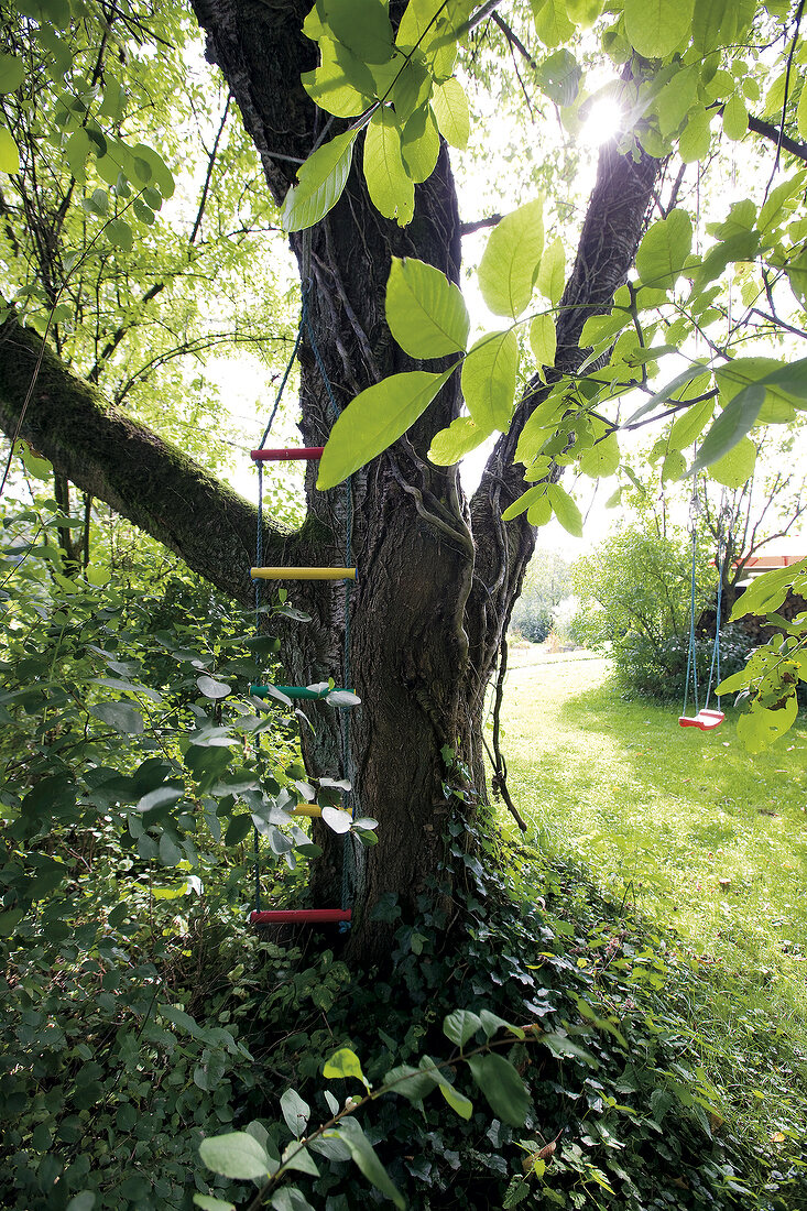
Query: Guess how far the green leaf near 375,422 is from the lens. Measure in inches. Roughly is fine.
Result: around 17 inches
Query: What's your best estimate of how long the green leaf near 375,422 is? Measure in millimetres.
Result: around 120 millimetres
